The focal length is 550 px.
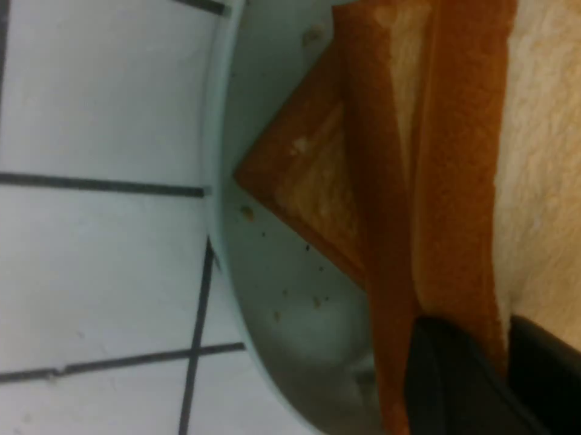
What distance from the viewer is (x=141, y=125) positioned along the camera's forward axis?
0.352ft

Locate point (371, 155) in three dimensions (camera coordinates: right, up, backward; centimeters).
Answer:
(1.7, 1.3, -11.3)

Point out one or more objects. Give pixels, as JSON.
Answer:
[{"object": "top slice", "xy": [561, 181]}]

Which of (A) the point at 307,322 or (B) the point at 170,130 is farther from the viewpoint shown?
(A) the point at 307,322

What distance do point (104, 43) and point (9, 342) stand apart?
0.193 ft

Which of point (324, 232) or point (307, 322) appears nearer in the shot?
point (324, 232)

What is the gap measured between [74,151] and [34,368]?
0.143 feet

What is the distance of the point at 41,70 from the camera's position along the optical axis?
0.09m

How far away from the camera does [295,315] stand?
0.467ft

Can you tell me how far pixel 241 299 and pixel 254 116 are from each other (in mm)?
43

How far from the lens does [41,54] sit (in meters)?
0.09

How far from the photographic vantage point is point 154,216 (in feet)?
0.37

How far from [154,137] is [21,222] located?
0.03 m

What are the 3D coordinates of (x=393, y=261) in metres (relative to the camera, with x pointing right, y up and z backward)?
(0.022, -0.009, -0.116)

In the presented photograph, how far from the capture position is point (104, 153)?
0.340 ft

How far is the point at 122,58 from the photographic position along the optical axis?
0.10m

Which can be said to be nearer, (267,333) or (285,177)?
(285,177)

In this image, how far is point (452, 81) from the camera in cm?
9.8
